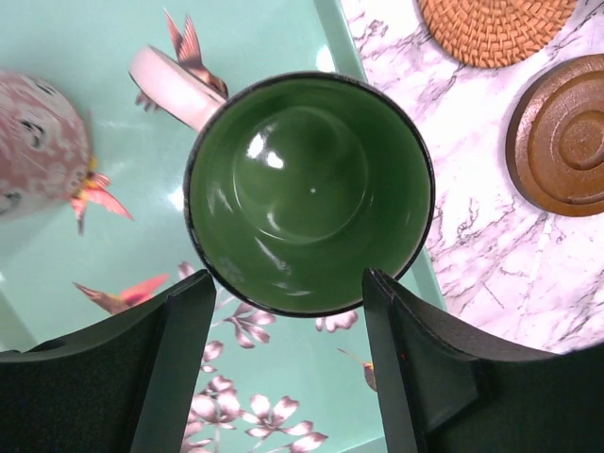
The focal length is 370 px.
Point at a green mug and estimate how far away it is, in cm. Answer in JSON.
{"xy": [309, 186], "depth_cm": 19.7}
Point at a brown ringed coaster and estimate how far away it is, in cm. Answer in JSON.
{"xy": [554, 141], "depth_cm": 25.3}
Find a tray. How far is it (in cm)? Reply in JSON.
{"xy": [76, 44], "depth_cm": 22.8}
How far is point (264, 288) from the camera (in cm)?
16.9
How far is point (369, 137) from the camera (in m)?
0.173
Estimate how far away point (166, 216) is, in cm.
25.8
